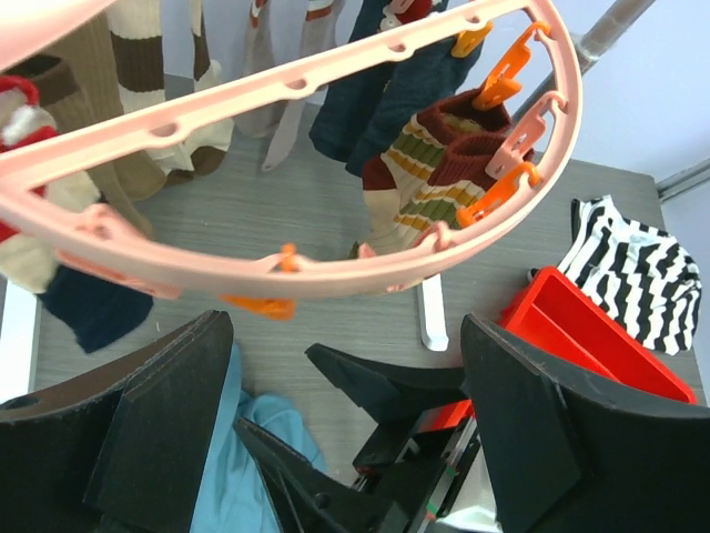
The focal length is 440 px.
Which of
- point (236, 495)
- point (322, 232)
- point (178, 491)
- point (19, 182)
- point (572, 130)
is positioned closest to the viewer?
point (178, 491)

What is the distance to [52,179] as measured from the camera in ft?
0.48

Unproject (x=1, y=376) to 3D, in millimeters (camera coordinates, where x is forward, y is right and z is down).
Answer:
(441, -363, 111)

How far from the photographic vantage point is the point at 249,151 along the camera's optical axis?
2.050 ft

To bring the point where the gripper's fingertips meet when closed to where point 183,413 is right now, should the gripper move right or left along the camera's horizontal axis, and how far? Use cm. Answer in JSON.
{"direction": "left", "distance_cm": 3.9}

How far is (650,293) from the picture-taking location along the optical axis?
69.0 centimetres

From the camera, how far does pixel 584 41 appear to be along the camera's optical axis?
325 mm

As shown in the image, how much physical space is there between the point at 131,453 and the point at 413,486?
0.18 metres

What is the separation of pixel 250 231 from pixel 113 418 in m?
0.53

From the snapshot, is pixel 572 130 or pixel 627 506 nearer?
pixel 627 506

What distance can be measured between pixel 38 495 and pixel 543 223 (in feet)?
2.54

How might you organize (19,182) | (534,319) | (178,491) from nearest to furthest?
(178,491), (19,182), (534,319)

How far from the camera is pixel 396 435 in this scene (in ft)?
0.94

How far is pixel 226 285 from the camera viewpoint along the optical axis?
0.15 metres

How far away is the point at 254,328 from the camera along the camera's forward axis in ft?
1.80

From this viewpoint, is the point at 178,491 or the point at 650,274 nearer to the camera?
the point at 178,491

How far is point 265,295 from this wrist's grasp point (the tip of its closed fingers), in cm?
3.1

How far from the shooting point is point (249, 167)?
61.7 cm

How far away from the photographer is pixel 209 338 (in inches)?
4.94

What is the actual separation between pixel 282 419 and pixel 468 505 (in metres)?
0.31

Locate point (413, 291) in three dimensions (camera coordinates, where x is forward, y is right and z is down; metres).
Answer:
(0.626, 0.082, 0.032)

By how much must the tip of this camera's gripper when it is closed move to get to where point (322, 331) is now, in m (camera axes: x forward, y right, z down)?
(0.421, -0.041, 0.063)

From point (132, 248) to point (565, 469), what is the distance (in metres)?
0.13

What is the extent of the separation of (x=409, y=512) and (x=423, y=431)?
0.07m

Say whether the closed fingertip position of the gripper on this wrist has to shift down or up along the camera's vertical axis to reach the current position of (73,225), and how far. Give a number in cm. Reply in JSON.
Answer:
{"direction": "up", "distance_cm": 3.2}

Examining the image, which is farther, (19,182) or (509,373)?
(19,182)

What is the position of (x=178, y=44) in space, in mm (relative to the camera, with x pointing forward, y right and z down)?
(573, -237, -297)
